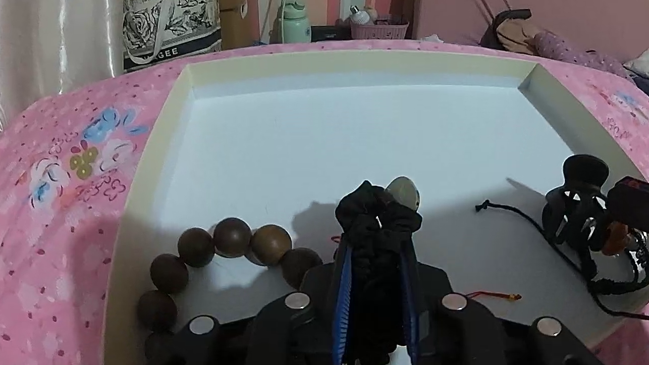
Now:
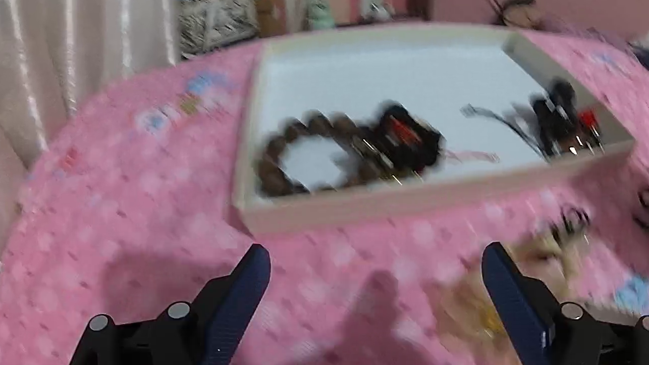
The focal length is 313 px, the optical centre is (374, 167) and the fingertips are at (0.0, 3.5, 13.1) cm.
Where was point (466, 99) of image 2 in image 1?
[472, 176]
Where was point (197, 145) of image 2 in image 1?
[79, 240]
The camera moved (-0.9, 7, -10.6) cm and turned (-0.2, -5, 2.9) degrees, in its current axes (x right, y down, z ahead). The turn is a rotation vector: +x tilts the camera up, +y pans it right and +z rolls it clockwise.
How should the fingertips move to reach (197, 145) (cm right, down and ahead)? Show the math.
In image 1: (79, 240)
Lens distortion: too large to triangulate
Estimated depth: about 23.9 cm
Right of the camera: about -15.3 cm
Down from the camera: about -1.9 cm
Offset = (right, down, depth) - fingertips = (-15.3, -1.9, 23.9) - (0.0, 3.5, 13.1) = (-15.3, -5.4, 10.8) cm
Between the fingers? no
